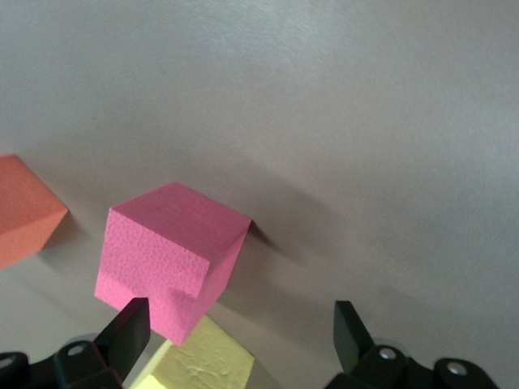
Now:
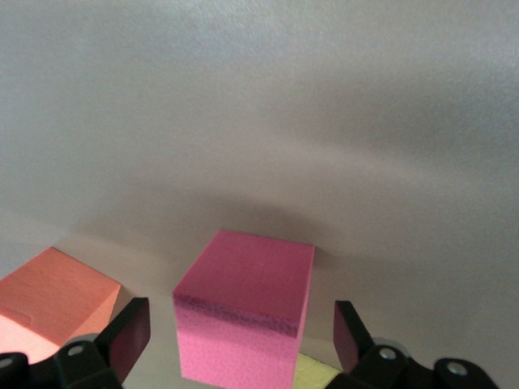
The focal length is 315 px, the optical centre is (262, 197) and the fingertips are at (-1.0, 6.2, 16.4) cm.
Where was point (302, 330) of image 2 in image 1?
[218, 289]
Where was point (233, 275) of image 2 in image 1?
[170, 215]
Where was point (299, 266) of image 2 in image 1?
[232, 227]
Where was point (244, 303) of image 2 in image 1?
[170, 235]
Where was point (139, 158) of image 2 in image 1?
[123, 94]
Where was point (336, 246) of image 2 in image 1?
[271, 226]
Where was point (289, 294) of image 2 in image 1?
[211, 243]
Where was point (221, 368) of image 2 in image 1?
[132, 294]
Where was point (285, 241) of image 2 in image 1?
[228, 207]
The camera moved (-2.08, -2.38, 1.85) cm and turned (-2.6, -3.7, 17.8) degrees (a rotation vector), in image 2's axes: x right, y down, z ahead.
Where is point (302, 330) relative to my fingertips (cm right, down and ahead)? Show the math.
Match in image 1: (218, 289)
Lens distortion: small
With the camera's turn undone = (218, 289) rotated by (2.6, 3.7, -17.8) degrees = (266, 279)
Shift in y = 279 − 330 = -51 px
Pixels from centre = 279 − 197 = 82 px
Depth = (focal length × move down − pixels from centre × move ahead) ÷ shift = (315 × (-2.38) − 82 × 1.85) ÷ (-51) = (-749.7 − 151.7) ÷ (-51) = -901.4 ÷ (-51) = 17.7 cm
Right of the camera = (x − centre x) × depth ÷ focal length = (302 − 262) × 17.7 ÷ 315 = 2.2 cm
Down from the camera = (y − centre y) × depth ÷ focal length = (330 − 197) × 17.7 ÷ 315 = 7.5 cm
Offset = (right, down, depth) − fingertips = (2.2, 7.5, 17.7) − (-1.0, 6.2, 16.4) = (3.2, 1.3, 1.3) cm
Between the fingers? maybe
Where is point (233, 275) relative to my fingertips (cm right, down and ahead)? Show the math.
Match in image 1: (170, 215)
Lens distortion: small
With the camera's turn undone = (170, 215) rotated by (2.6, 3.7, -17.8) degrees = (199, 224)
Shift in y = 224 − 275 = -51 px
Pixels from centre = 224 − 197 = 27 px
Depth = (focal length × move down − pixels from centre × move ahead) ÷ shift = (315 × (-2.38) − 27 × 1.85) ÷ (-51) = (-749.7 − 49.95) ÷ (-51) = -799.65 ÷ (-51) = 15.7 cm
Right of the camera = (x − centre x) × depth ÷ focal length = (233 − 262) × 15.7 ÷ 315 = -1.4 cm
Down from the camera = (y − centre y) × depth ÷ focal length = (275 − 197) × 15.7 ÷ 315 = 3.9 cm
Offset = (right, down, depth) − fingertips = (-1.4, 3.9, 15.7) − (-1.0, 6.2, 16.4) = (-0.4, -2.3, -0.7) cm
Between the fingers? no
